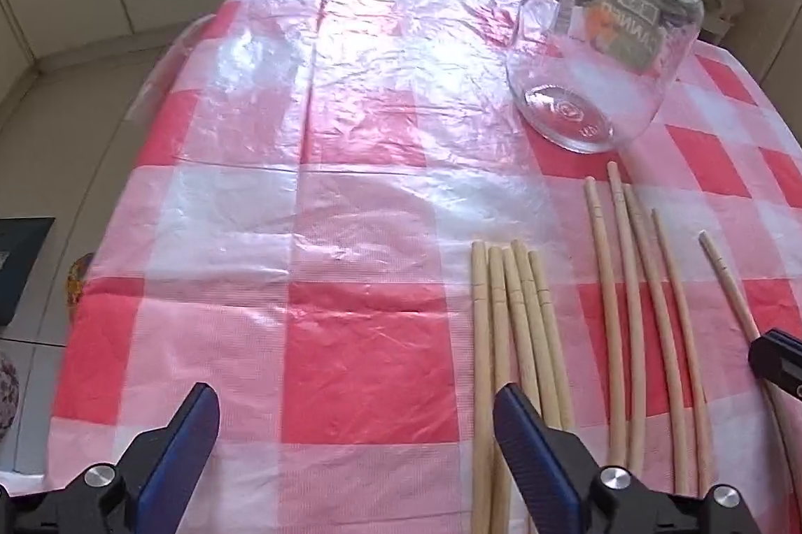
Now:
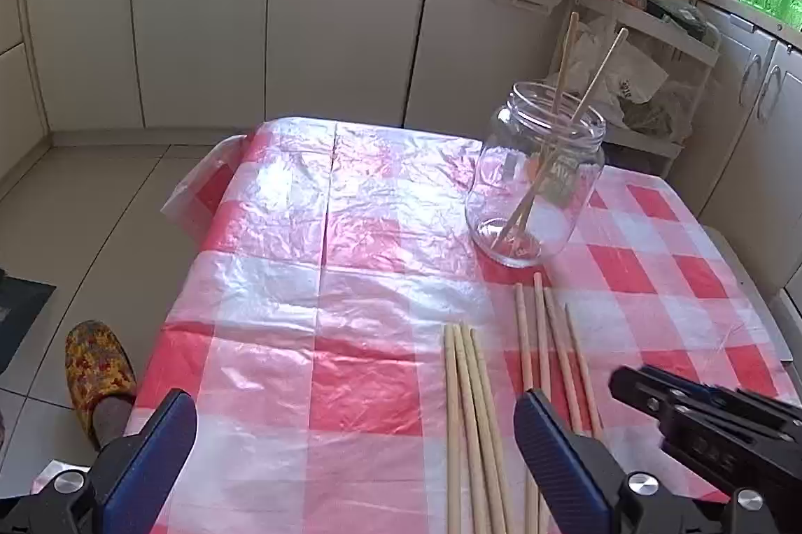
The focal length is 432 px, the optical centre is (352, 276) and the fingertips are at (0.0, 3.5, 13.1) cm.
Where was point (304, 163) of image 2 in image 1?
[280, 30]
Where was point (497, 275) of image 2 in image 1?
[559, 165]
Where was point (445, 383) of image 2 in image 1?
[483, 346]
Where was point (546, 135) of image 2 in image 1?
out of view
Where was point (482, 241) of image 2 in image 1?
[533, 115]
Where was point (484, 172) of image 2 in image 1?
[526, 26]
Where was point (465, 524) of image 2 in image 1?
out of view
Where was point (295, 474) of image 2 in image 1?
[262, 517]
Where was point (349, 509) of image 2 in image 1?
out of view
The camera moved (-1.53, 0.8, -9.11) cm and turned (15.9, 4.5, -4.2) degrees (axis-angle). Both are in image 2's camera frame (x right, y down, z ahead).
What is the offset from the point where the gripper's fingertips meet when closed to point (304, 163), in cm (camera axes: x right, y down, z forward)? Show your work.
Same point in image 1: (280, 30)
Lens distortion: too large to triangulate
Depth ≈ 36.2 cm
Right of the camera ≈ -4.1 cm
Down from the camera ≈ -9.7 cm
From the fingertips = (right, down, depth) - fingertips = (-4.1, -9.7, 36.2) - (0.0, 3.5, 13.1) = (-4.1, -13.2, 23.1) cm
Between the fingers? no
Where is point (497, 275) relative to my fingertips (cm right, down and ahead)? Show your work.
Same point in image 1: (559, 165)
Lens distortion: too large to triangulate
Depth ≈ 29.3 cm
Right of the camera ≈ 10.2 cm
Down from the camera ≈ -0.1 cm
From the fingertips = (right, down, depth) - fingertips = (10.2, -0.1, 29.3) - (0.0, 3.5, 13.1) = (10.2, -3.6, 16.2) cm
Between the fingers? no
